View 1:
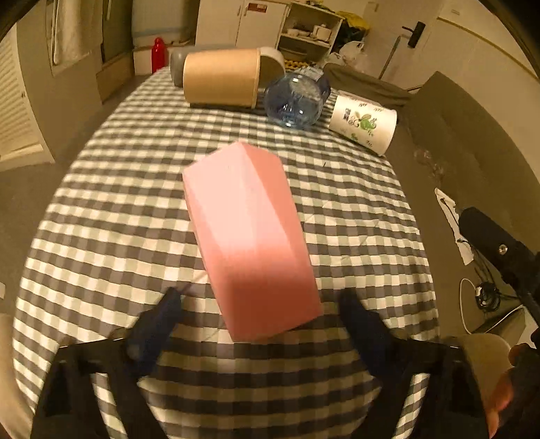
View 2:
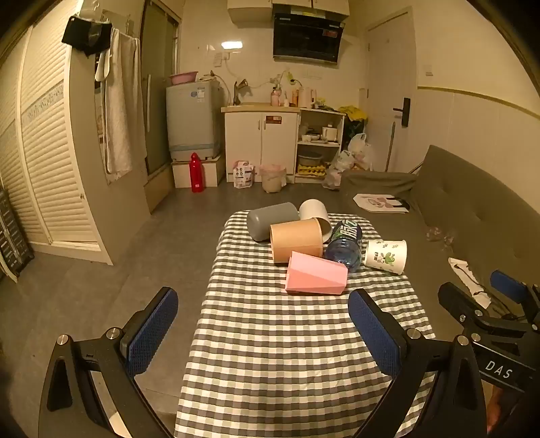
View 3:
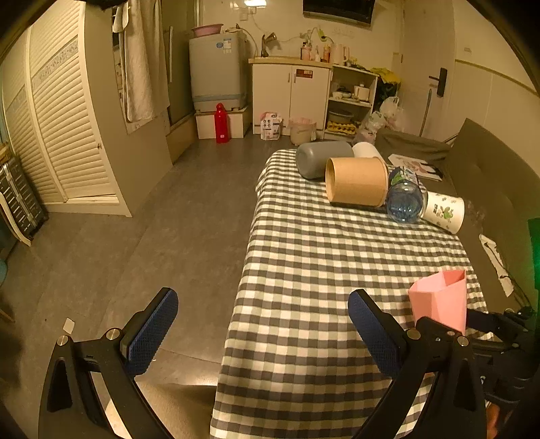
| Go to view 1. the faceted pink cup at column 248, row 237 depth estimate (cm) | 9.5 |
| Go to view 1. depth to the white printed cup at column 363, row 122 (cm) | 23.0 |
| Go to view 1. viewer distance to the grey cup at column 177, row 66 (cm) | 23.6 |
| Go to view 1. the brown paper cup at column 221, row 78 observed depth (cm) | 20.0 |
